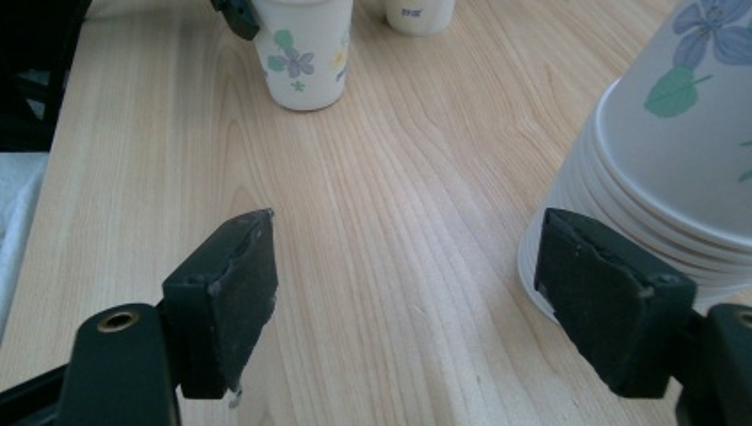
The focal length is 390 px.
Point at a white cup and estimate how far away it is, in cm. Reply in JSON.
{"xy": [302, 39], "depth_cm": 21.6}
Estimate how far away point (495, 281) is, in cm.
19.4
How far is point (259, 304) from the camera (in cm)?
8.4
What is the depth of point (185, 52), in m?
0.309
